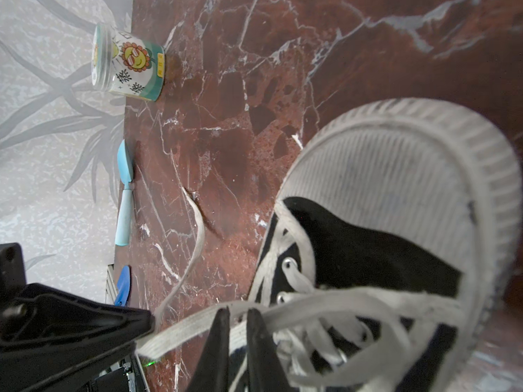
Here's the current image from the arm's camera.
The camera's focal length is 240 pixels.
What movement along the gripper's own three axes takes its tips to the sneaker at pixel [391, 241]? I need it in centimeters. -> right: 5.7 cm, up: 3.2 cm, forward: 0.5 cm
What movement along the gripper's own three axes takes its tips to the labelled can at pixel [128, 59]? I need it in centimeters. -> left: 14.1 cm, up: 8.5 cm, forward: 30.1 cm
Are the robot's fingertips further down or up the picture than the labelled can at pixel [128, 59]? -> down
